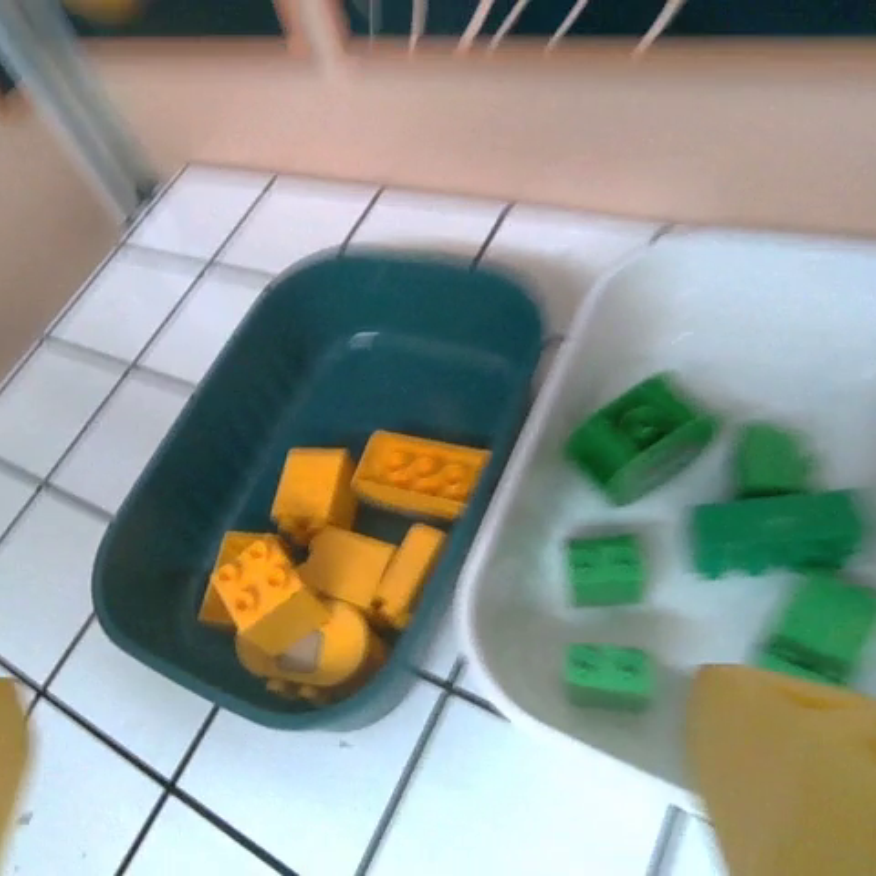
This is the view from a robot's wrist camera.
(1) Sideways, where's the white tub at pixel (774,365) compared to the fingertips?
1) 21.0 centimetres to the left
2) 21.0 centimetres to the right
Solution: 2) 21.0 centimetres to the right
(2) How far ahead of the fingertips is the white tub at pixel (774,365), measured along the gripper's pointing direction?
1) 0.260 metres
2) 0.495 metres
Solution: 1) 0.260 metres
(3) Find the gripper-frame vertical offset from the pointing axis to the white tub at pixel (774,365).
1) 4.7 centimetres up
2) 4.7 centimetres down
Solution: 2) 4.7 centimetres down
